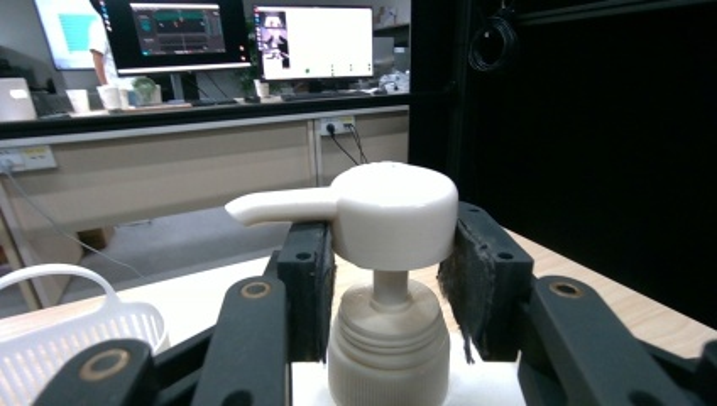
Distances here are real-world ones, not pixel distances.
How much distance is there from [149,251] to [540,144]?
75.69 inches

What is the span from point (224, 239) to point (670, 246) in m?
1.946

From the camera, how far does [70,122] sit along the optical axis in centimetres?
91.2

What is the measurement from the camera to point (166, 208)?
1.520 meters

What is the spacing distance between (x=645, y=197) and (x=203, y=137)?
151.2 cm

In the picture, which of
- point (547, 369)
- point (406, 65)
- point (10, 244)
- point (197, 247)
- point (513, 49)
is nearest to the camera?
point (547, 369)

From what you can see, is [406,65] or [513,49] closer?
[513,49]

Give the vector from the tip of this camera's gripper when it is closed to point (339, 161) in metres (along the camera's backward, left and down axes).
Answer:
(-1.624, 0.101, -0.206)

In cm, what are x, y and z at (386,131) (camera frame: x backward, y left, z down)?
(-177.0, -13.5, -35.0)

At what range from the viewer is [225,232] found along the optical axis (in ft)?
7.089

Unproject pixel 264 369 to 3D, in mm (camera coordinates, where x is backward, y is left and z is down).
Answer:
(-53, 14, 24)

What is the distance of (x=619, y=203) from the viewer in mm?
1055

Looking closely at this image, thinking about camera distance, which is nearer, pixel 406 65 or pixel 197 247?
pixel 197 247

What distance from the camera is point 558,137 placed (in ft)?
3.821

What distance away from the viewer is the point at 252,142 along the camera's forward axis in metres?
1.564

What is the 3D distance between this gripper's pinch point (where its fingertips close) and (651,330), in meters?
0.422

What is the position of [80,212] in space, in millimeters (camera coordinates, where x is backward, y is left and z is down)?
(-1405, 1074, 33)

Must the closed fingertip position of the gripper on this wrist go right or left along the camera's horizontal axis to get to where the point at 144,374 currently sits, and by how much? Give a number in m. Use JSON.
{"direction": "left", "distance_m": 0.041}

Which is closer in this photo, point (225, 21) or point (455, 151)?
point (455, 151)

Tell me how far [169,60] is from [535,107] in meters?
1.546

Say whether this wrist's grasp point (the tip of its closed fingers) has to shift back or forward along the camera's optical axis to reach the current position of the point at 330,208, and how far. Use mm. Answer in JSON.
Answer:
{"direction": "back", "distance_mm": 28}

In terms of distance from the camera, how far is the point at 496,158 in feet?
4.517

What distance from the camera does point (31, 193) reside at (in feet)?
4.360

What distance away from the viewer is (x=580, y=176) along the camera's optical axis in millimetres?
1135

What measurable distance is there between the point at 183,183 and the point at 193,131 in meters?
0.223

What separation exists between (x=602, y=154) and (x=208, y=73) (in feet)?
5.726

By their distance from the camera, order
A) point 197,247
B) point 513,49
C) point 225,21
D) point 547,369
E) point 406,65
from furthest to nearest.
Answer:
point 406,65
point 197,247
point 225,21
point 513,49
point 547,369
